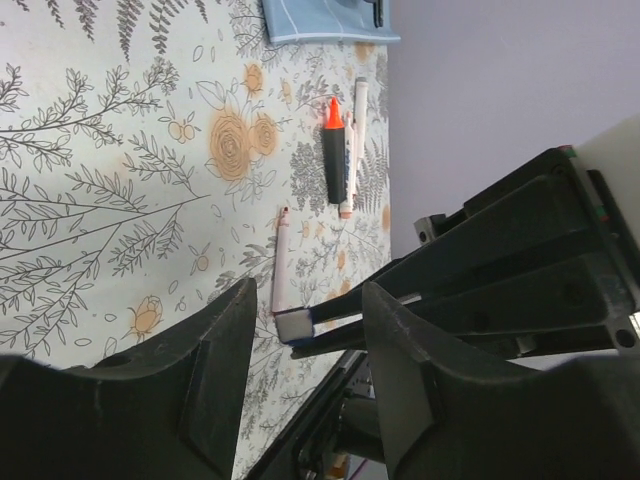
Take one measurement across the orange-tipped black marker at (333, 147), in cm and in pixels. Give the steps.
Physical size ≈ 10.0 cm
Edge pixels: (333, 97), (335, 203)
Apparent size = √((335 - 333)² + (203 - 97)²) = 106 px
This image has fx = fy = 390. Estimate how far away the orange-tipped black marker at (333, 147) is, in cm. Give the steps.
Distance = focal length × physical size / apparent size = 390 × 10.0 / 106 = 36.8 cm
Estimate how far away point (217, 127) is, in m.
0.239
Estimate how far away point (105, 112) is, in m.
0.172
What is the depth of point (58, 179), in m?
0.156
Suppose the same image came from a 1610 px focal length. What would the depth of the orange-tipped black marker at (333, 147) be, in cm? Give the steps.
Distance = focal length × physical size / apparent size = 1610 × 10.0 / 106 = 151.9 cm
